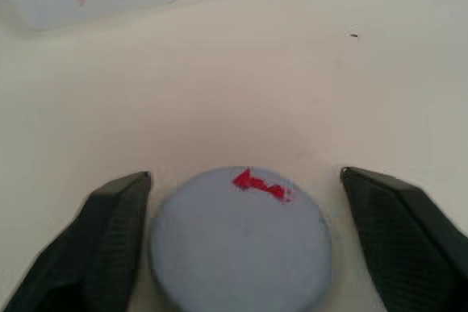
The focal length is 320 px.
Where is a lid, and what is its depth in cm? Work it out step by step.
Pixel: (241, 250)
Edges: (150, 251), (331, 251)
Size in pixels = 331 - 150 = 181 px
Real size ≈ 4.6 cm
Depth = focal length * real size / size in pixels = 320 * 4.6 / 181 = 8.1 cm
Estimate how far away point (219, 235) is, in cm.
7.9
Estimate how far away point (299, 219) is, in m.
0.083
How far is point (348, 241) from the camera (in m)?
0.096
